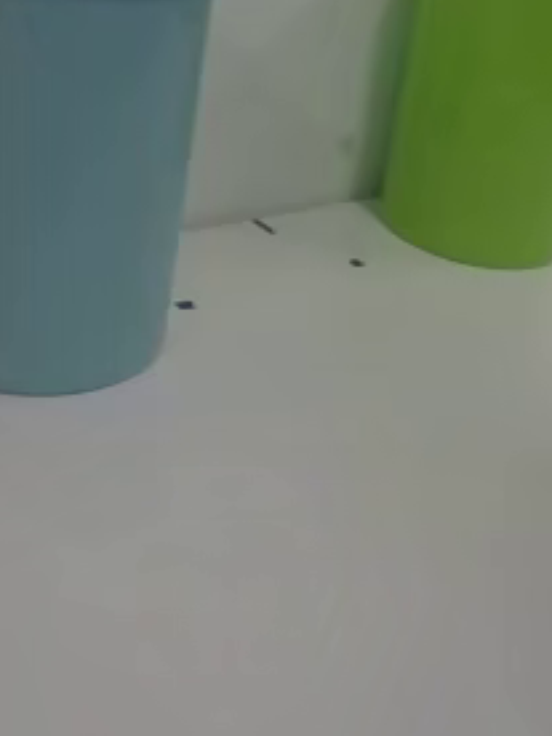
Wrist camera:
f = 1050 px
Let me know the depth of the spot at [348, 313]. Close to 69.0 cm.
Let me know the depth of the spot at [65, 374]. Close to 55.8 cm.
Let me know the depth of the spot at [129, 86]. Close to 48.2 cm.
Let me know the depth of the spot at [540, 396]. Close to 63.2 cm.
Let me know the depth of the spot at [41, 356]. Close to 54.7 cm.
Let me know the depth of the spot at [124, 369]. Close to 58.1 cm.
